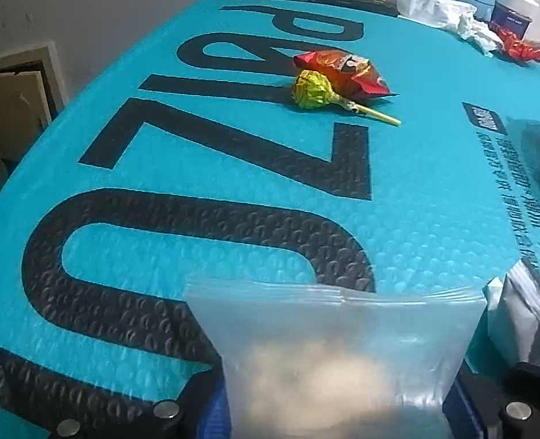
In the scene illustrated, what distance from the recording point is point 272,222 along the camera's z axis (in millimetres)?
169

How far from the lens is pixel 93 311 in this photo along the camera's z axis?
13.4cm

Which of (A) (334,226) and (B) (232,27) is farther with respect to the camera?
(B) (232,27)

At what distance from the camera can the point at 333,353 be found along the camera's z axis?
3.76 inches

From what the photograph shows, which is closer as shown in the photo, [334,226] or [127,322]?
[127,322]

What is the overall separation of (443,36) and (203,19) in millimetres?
301

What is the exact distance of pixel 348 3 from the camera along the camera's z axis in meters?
0.427

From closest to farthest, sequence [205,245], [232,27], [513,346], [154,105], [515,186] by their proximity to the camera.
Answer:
[513,346] < [205,245] < [515,186] < [154,105] < [232,27]

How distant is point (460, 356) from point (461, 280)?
0.230ft

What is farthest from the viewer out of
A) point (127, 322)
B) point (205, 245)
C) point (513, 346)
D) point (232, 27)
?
point (232, 27)

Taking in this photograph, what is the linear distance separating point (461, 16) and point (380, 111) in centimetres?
28.0

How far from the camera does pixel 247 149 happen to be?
204mm

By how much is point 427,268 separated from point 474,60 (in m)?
0.331

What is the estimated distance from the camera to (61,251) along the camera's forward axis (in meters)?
0.151

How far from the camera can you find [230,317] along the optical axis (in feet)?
0.332

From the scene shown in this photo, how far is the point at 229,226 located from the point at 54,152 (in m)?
0.135

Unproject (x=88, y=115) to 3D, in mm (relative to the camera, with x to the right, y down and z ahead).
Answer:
(-133, -75, 222)

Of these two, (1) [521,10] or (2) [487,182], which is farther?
(1) [521,10]

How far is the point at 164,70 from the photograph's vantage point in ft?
0.871

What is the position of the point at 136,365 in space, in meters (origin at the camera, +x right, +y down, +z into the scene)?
(-0.054, 0.054, 0.121)

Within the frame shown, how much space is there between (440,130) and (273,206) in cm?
14.6

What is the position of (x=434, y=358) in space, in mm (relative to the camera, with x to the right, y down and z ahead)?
(48, 41, 90)

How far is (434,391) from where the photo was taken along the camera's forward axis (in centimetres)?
8.8
